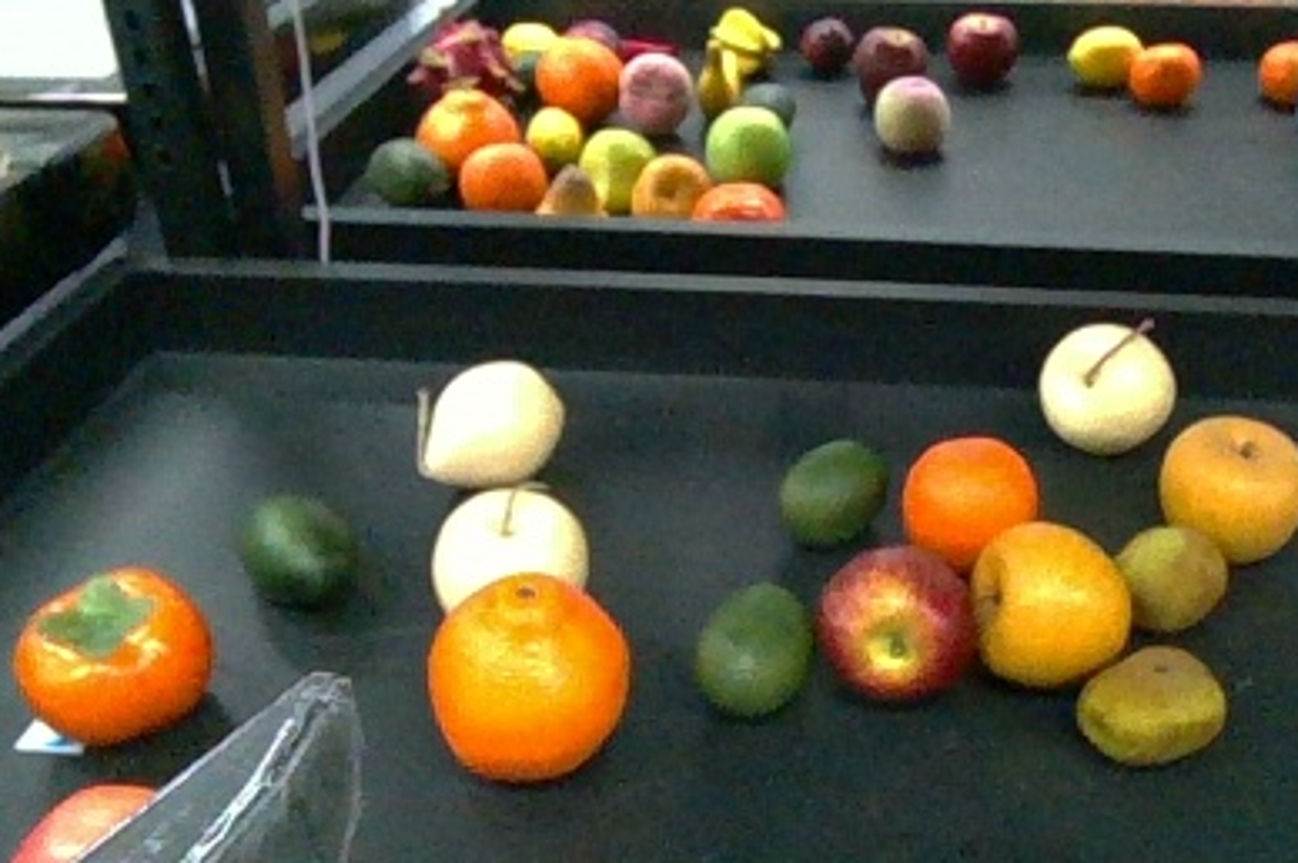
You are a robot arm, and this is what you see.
1. Which side, left or right, should the arm veer to deliberately nudge the red apple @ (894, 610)?
right
2. If you trim the photo inward from its right edge, which gets cut off first, the red apple or the lemon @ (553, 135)?
the red apple
3. Turn the image upside down: which of the red apple or the lemon would now appear lower?
the lemon
4. Lowering the maximum range of a depth filter until one of the red apple or the lemon is dropped, which goes first?
the lemon
